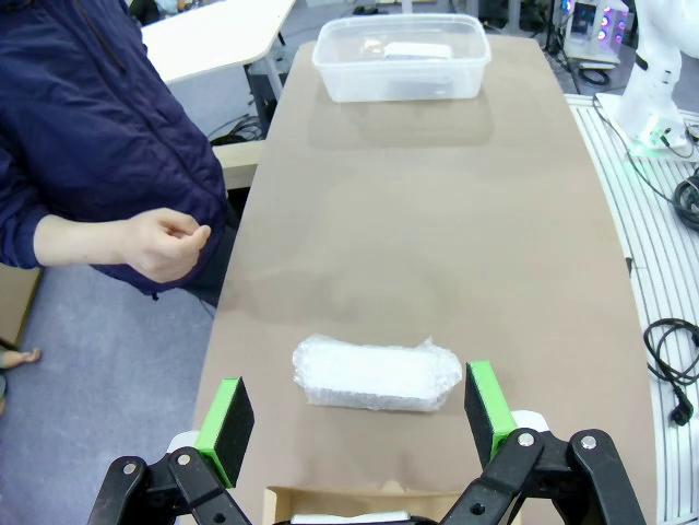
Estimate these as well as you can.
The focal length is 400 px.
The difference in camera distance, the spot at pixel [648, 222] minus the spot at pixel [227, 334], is 14 cm.
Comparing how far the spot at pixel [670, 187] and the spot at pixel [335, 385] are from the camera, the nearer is the spot at pixel [335, 385].
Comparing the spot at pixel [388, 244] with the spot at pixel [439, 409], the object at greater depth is the spot at pixel [388, 244].
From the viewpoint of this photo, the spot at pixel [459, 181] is 60 cm away.
